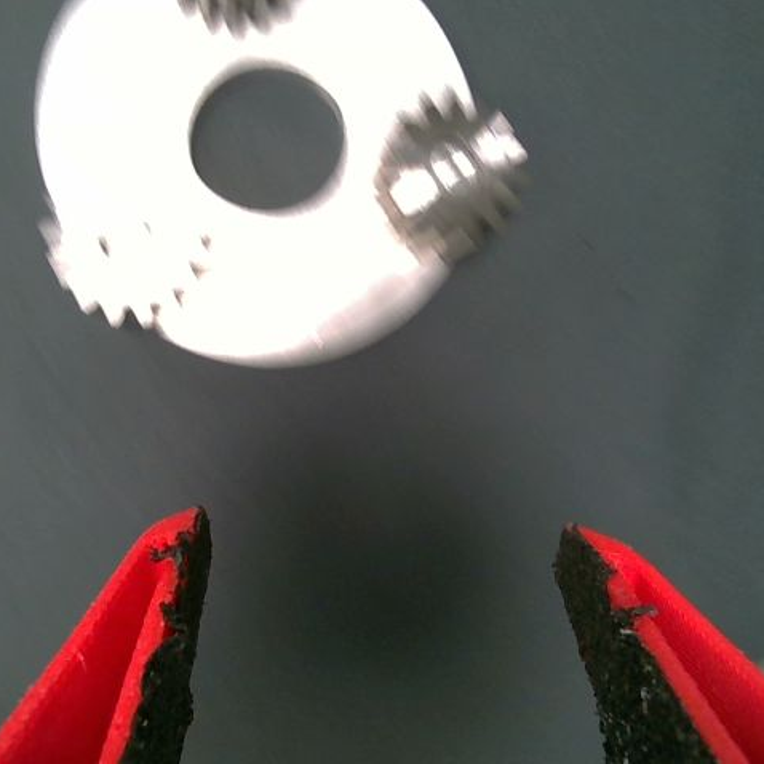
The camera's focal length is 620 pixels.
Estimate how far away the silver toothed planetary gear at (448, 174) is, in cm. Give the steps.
Actual size ≈ 4.1 cm
Edges: (390, 221), (511, 126)
Apparent size = sqrt((511 - 390)^2 + (221 - 126)^2) = 154 px
Depth = focal length * actual size / apparent size = 620 * 4.1 / 154 = 16.5 cm
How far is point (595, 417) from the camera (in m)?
0.213
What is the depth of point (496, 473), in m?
0.209
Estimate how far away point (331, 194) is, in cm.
19.6
